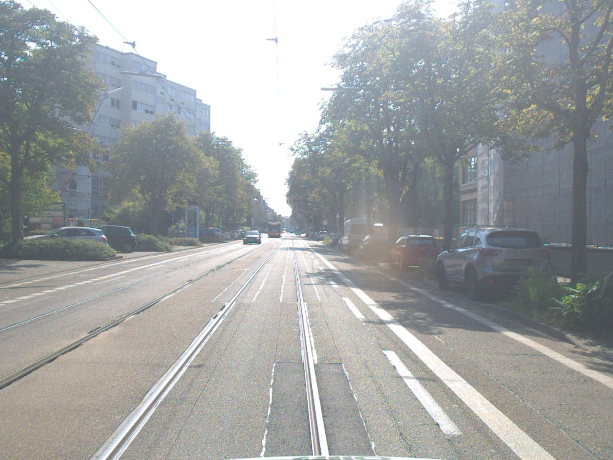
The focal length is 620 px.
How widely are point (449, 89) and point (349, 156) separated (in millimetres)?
23859

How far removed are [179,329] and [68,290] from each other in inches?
265

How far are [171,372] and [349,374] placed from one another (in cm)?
189

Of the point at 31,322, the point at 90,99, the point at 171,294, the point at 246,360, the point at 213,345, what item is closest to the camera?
the point at 246,360

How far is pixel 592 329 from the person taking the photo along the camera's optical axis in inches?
375

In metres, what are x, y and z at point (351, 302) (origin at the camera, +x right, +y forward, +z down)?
(0.95, 13.17, 1.46)

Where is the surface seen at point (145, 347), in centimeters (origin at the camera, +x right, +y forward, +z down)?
(-205, 790, 142)

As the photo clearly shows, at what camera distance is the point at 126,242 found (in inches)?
1481

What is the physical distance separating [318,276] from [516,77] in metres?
9.11

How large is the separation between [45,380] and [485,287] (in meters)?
10.7

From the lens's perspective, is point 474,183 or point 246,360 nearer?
point 246,360

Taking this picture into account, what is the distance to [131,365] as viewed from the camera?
6.84 m

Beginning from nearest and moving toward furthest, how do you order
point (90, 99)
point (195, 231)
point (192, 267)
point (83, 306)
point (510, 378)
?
point (510, 378)
point (83, 306)
point (192, 267)
point (90, 99)
point (195, 231)

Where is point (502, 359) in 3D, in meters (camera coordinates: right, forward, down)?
(2.40, 7.59, 1.52)

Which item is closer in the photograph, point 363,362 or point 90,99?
point 363,362

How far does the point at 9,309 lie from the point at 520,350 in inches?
353

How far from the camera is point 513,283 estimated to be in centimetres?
1391

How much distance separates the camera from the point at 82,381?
6.09 meters

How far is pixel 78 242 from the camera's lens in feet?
92.9

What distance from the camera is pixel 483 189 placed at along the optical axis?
53407mm

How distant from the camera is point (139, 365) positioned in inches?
270

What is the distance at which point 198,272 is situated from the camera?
69.6 feet

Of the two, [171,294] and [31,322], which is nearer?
[31,322]
